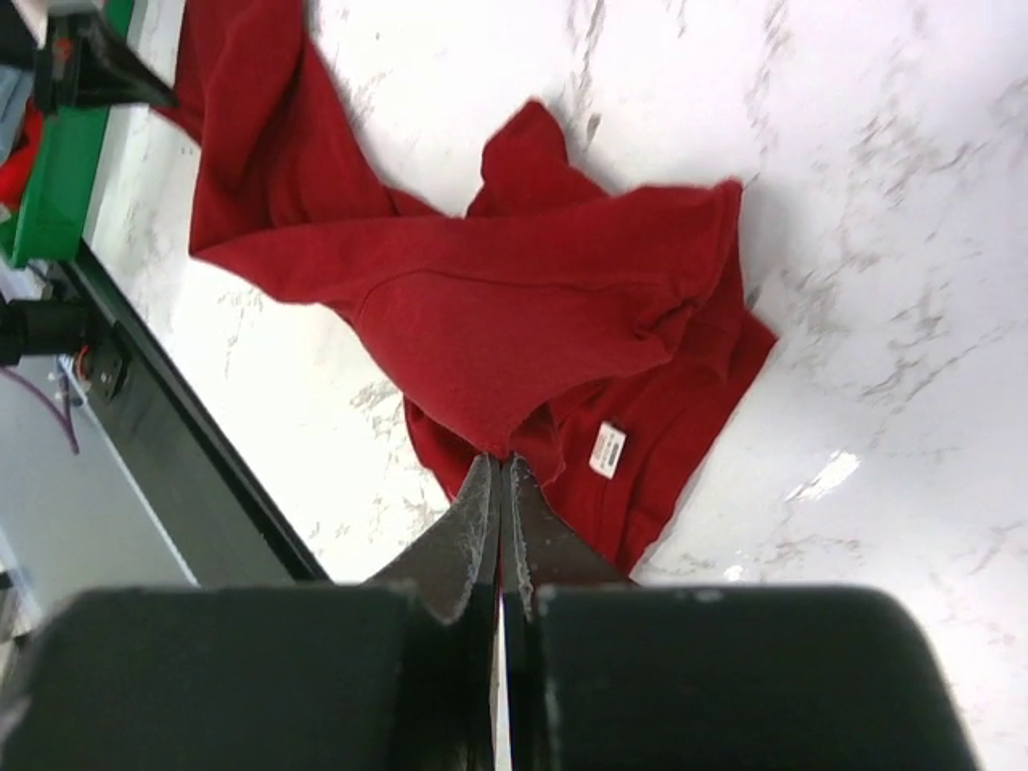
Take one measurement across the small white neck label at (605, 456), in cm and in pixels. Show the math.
Real span ≈ 2.5 cm
Edge pixels: (600, 474), (614, 429)
Apparent span = √((614 − 600)² + (474 − 429)²) = 47 px
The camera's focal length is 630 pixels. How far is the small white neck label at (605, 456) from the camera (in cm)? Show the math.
Distance = focal length × real span ÷ apparent span = 630 × 2.5 ÷ 47 = 33.5 cm
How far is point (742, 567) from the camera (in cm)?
31.5
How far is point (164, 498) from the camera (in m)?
0.626
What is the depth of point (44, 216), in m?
0.651
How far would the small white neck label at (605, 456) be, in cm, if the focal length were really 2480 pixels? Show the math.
Distance = focal length × real span ÷ apparent span = 2480 × 2.5 ÷ 47 = 131.9 cm
